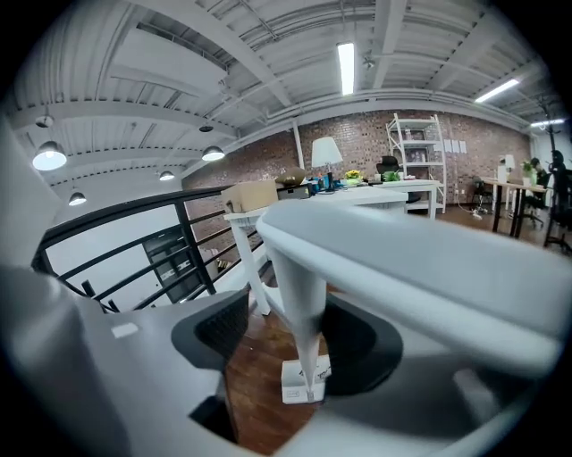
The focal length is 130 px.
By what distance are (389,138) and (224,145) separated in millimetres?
4735

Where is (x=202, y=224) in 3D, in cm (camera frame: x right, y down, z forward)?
(-356.2, -4.7, 550.2)

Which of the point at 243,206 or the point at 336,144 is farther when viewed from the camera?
the point at 336,144

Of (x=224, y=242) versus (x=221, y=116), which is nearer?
(x=221, y=116)

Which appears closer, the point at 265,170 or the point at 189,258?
the point at 265,170

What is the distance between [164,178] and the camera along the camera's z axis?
360.3 centimetres

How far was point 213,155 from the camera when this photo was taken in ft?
8.680

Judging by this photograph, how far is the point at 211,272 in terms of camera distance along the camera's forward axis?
538.4cm

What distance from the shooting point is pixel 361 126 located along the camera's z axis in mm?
2416

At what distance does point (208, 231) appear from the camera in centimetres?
544.4

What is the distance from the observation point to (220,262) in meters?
5.360

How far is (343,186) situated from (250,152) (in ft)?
11.216

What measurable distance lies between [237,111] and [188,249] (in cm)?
349.5

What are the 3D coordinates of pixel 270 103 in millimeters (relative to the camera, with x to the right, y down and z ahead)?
(-288, -2905, 2542)

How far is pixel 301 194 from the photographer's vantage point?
71.0cm

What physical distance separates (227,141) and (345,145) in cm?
362.7

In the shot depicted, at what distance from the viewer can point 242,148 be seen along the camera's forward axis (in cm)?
372.0
